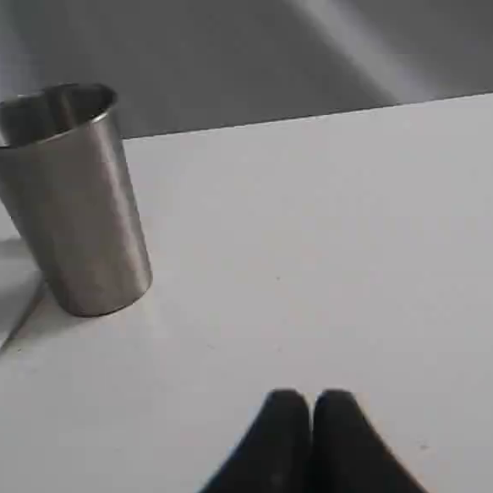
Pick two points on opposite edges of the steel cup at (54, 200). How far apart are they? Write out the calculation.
Physical size ≈ 13.7 cm
Edge pixels: (33, 94), (77, 315)
Apparent size = √((77 − 33)² + (315 − 94)²) = 225 px
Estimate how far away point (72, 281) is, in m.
0.450
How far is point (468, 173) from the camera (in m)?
0.555
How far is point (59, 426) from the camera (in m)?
0.386
